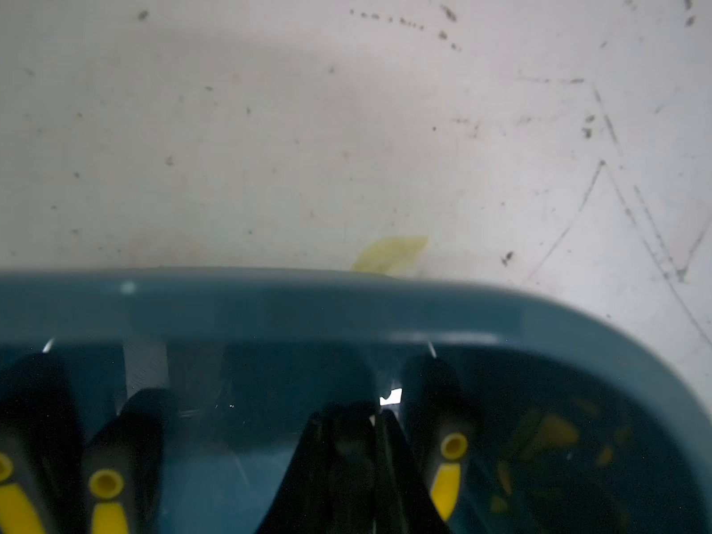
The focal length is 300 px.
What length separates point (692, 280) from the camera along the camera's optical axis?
0.117m

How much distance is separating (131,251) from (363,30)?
9.2 cm

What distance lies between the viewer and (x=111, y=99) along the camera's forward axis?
0.080 m

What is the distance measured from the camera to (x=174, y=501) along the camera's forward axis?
9.9 centimetres

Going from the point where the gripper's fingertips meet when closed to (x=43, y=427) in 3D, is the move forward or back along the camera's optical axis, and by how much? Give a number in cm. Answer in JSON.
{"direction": "back", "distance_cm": 1.7}

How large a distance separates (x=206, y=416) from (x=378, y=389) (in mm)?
56

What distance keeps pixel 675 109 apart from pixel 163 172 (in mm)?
169

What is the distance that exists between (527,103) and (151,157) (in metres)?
0.116

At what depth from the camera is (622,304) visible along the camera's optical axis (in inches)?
4.52

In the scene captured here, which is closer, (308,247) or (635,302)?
(308,247)

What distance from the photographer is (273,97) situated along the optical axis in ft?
0.281

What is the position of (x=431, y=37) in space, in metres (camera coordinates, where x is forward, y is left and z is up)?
(0.089, -0.023, 0.065)

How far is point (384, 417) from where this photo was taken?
8.3cm

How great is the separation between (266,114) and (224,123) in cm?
1.2

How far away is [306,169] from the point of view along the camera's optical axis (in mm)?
90

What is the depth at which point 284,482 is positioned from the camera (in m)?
0.065

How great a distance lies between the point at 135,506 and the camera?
83 millimetres

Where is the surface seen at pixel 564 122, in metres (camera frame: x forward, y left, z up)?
(0.100, -0.069, 0.045)

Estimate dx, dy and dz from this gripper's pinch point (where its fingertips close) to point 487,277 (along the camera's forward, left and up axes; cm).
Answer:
(0.9, -4.7, 4.5)

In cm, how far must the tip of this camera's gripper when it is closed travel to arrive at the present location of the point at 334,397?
1.0

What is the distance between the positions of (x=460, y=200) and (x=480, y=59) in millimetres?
40

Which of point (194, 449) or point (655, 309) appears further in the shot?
point (655, 309)

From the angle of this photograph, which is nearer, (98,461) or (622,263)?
(98,461)

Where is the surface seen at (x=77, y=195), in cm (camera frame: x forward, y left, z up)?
(8.3, 7.9, 1.9)

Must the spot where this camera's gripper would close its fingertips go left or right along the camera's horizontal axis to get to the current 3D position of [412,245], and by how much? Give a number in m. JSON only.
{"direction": "right", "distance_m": 0.020}
